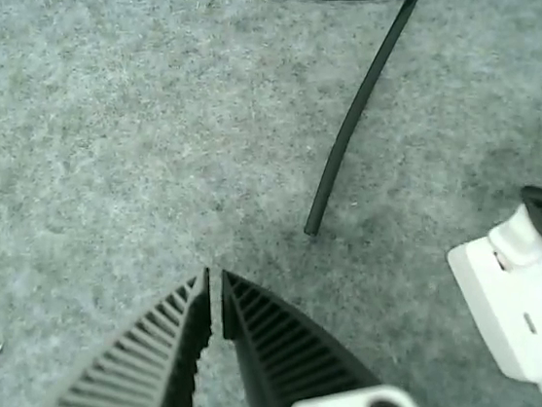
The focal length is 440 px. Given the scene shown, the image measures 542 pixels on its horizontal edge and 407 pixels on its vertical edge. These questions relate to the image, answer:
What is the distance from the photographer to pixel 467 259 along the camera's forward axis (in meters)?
0.149

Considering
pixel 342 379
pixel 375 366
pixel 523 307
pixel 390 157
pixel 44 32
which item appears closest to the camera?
pixel 342 379

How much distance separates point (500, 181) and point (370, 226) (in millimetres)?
56

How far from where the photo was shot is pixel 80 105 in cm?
19.3

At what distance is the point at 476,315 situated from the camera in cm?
15.8

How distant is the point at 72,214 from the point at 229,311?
98 mm

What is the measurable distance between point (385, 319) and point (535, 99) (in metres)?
0.113

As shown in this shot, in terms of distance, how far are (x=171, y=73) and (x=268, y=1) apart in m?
0.056

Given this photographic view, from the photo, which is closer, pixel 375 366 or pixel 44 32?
pixel 375 366

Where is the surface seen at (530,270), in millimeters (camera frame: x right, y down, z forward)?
(78, 20, 135)

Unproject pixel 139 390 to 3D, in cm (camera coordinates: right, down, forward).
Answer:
(-2.4, 3.4, 8.0)

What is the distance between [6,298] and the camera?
0.558ft

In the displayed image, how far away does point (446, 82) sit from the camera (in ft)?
0.629

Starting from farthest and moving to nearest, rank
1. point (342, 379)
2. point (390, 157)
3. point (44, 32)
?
point (44, 32), point (390, 157), point (342, 379)

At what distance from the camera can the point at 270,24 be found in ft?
0.661

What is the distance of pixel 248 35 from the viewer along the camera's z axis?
20.0 cm

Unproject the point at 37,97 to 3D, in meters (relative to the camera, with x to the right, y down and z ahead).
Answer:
(-0.104, -0.047, 0.194)

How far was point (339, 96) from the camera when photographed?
0.191 metres

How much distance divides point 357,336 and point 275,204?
2.32 inches

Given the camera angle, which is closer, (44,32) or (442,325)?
(442,325)

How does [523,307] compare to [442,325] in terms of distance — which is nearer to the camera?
[523,307]

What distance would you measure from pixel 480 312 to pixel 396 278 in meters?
0.030

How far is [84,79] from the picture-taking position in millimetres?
196
